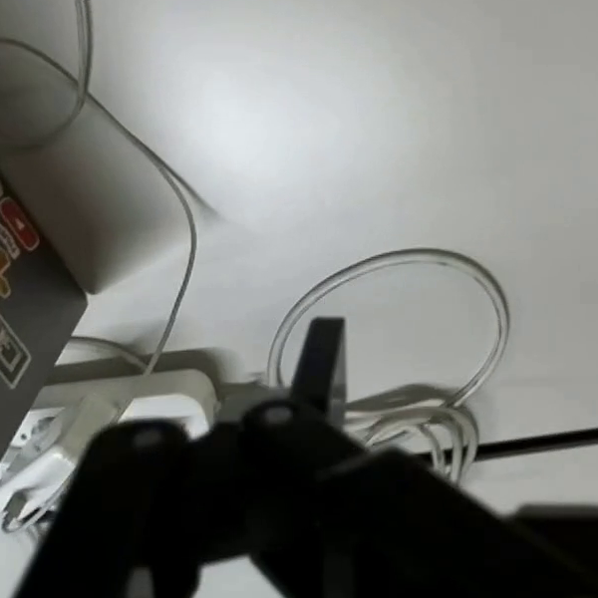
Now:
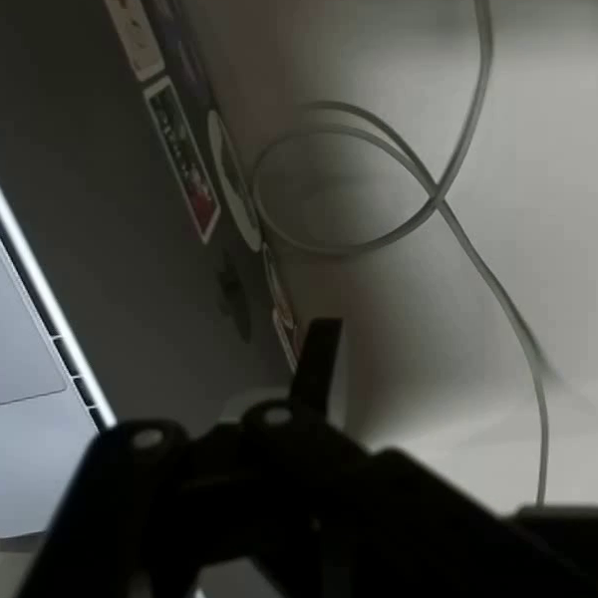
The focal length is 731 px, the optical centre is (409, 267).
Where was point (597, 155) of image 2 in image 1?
[181, 46]
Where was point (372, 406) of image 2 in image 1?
[95, 255]
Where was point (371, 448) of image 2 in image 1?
[106, 287]
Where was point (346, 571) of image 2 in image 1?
on the gripper
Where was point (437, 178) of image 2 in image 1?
[78, 79]
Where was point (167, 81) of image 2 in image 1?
out of view
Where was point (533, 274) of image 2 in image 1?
[170, 138]
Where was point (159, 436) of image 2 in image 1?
on the gripper
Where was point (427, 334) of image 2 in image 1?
[114, 194]
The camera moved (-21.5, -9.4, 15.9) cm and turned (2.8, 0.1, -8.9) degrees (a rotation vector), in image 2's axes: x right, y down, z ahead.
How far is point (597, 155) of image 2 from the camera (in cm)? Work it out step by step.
Same point in image 1: (181, 46)
Lens distortion: small
Without the rotation = (181, 46) rotated by (-2.8, -0.1, 8.9) degrees = (217, 52)
Disparity in x = 217 − 597 = -380 px
Pixels from centre = 217 − 409 = -192 px
Depth = (focal length × move right − pixels from centre × move ahead) / disparity = (731 × (-21.5) − (-192) × 15.9) / (-380) = (-15716.5 − (-3052.8)) / (-380) = -12663.7 / (-380) = 33.3 cm
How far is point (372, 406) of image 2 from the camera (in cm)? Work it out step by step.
Same point in image 1: (95, 255)
Lens distortion: small
Without the rotation = (95, 255) rotated by (-2.8, -0.1, 8.9) degrees = (97, 242)
Disparity in x = 97 − 372 = -275 px
Pixels from centre = 97 − 409 = -312 px
Depth = (focal length × move right − pixels from centre × move ahead) / disparity = (731 × (-21.5) − (-312) × 15.9) / (-275) = (-15716.5 − (-4960.8)) / (-275) = -10755.7 / (-275) = 39.1 cm
